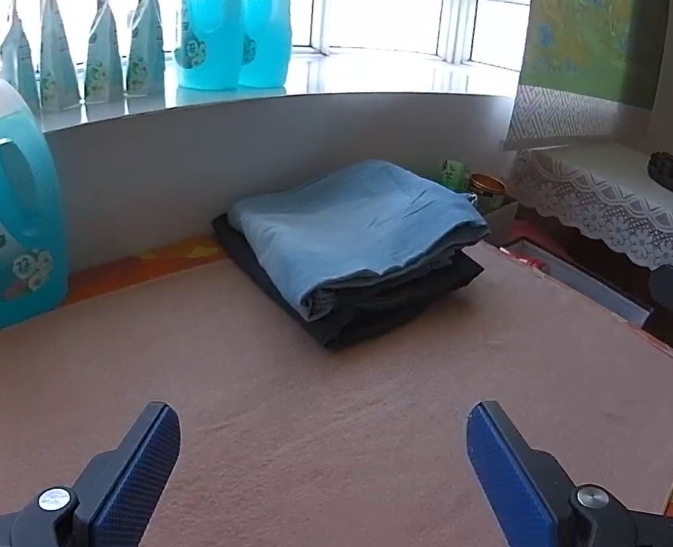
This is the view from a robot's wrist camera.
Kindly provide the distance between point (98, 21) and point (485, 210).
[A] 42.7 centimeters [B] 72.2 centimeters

B

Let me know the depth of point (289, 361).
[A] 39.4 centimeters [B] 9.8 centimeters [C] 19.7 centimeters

A

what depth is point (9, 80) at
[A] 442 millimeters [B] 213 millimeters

A

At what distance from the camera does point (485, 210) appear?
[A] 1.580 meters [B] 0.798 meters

B

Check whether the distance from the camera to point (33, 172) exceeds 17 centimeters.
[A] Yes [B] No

A

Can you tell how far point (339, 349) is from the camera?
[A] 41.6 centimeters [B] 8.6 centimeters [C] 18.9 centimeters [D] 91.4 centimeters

A

